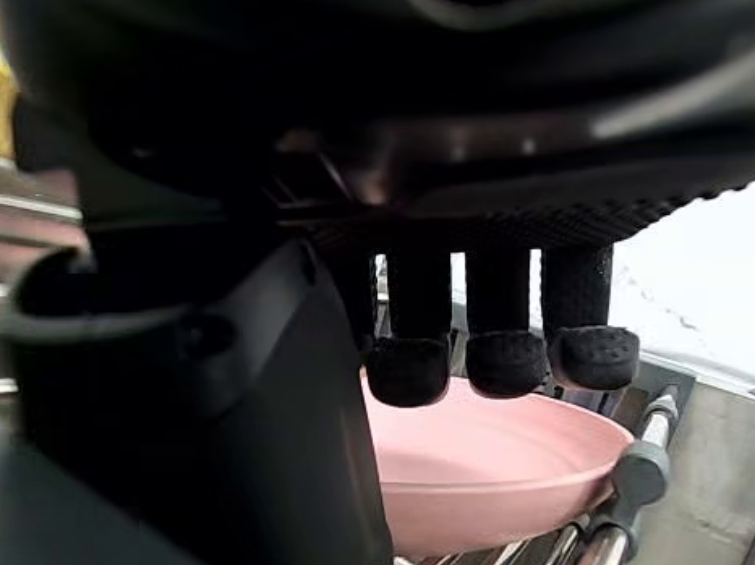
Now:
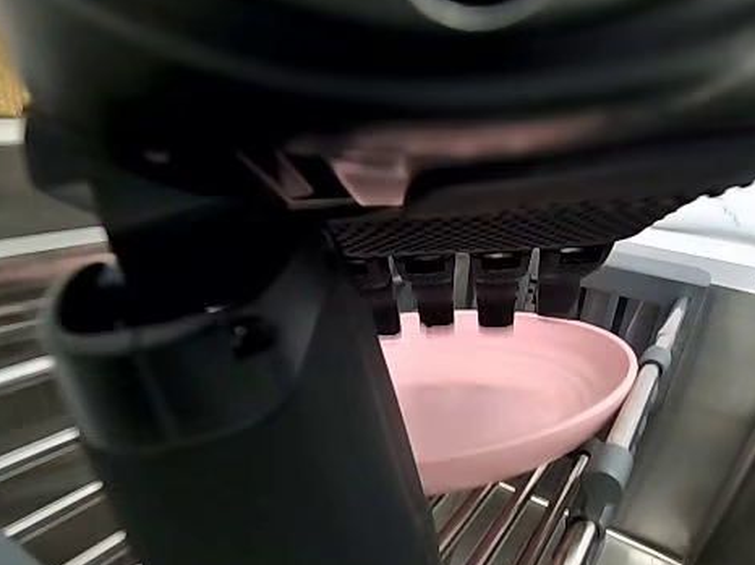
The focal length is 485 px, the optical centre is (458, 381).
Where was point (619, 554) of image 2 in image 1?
out of view
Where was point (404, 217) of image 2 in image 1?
on the gripper
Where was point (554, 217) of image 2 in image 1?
on the gripper
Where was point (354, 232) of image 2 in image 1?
on the gripper
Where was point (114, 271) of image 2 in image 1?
on the gripper
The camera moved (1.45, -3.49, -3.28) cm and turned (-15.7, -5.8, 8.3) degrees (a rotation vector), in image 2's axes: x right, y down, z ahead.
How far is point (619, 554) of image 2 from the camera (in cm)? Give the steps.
Match in image 1: out of view, so can't triangulate
Estimated depth ≈ 34.6 cm
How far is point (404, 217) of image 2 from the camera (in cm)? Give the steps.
Match in image 1: it moves with the camera, so can't triangulate
Estimated depth ≈ 6.4 cm
